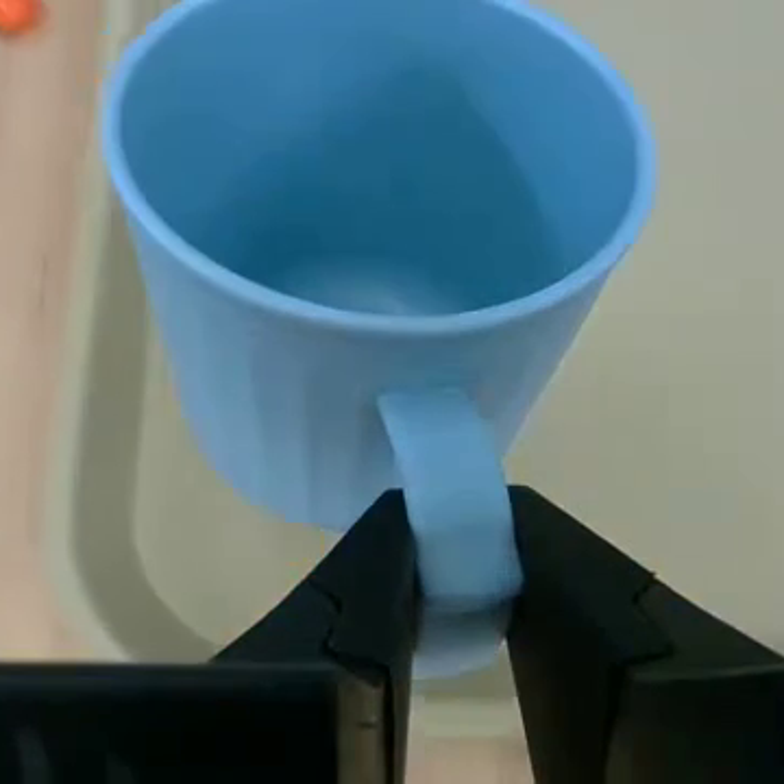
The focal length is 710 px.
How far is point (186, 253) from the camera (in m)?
0.094
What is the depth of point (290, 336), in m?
0.094
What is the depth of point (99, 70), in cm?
28.6
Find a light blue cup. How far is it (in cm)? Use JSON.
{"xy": [382, 153], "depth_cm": 15.8}
